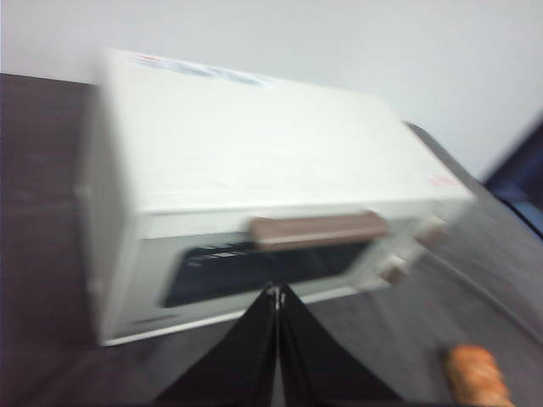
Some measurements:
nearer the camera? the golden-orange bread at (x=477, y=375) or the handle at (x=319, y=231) The handle is closer to the camera.
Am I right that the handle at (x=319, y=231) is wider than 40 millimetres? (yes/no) no
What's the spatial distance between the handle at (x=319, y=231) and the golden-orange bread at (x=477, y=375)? 331 millimetres or so.
